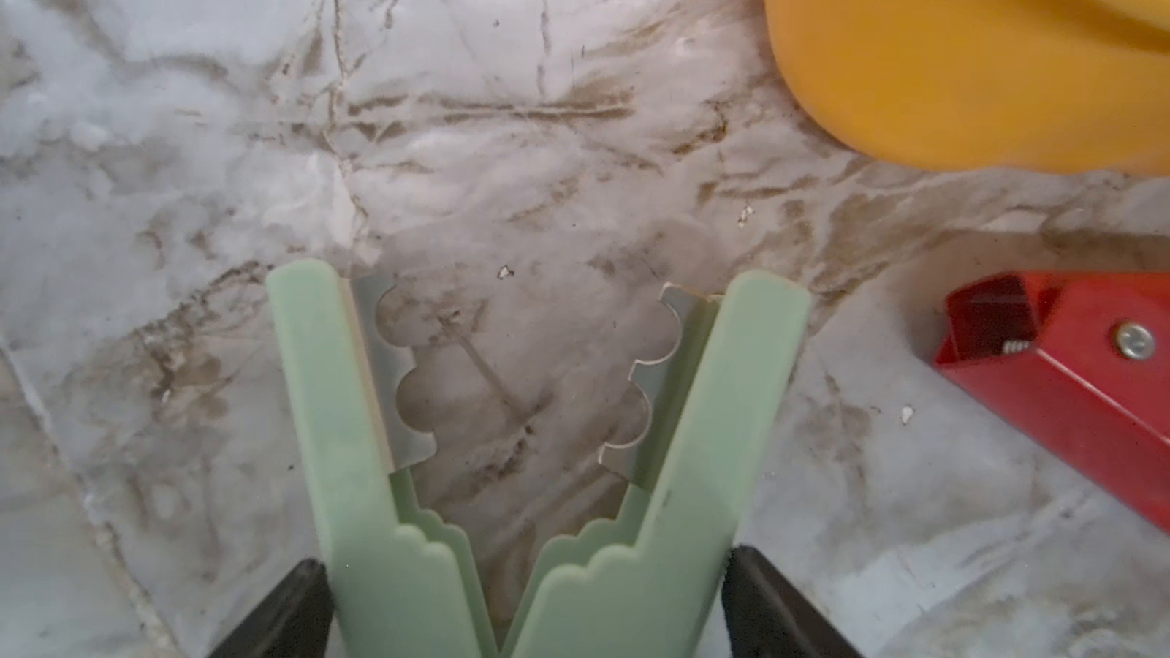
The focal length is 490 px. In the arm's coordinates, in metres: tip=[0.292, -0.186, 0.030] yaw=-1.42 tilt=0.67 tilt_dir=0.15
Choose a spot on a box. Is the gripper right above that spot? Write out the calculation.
Box: at (963, 36)
Where the gripper would land: (516, 547)
Gap right in the picture ≈ 0.071 m
Gap up in the picture ≈ 0.084 m
Picture right, in the arm's axes = (cos(yaw), sin(yaw)) = (cos(-1.42), sin(-1.42)) = (0.150, -0.989)
Picture up, in the arm's axes = (-sin(yaw), cos(yaw)) = (0.989, 0.150)
Move = gap right × picture right + gap up × picture up = 0.071 × (0.150, -0.989) + 0.084 × (0.989, 0.150) = (0.094, -0.058) m
New position = tip + move = (0.292, -0.186) + (0.094, -0.058) = (0.386, -0.244) m
Length of the move = √(0.094² + (-0.058)²) = 0.110 m
Lined up (within 0.02 m)? 0.110 ≥ 0.02, so no
